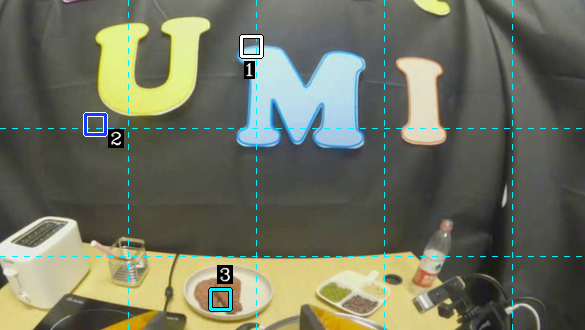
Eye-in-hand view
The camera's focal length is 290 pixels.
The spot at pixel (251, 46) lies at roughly 743 millimeters from the camera.
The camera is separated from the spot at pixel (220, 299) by 560 millimeters.
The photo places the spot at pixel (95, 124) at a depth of 676 millimeters.
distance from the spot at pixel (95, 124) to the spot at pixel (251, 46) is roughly 539 millimeters
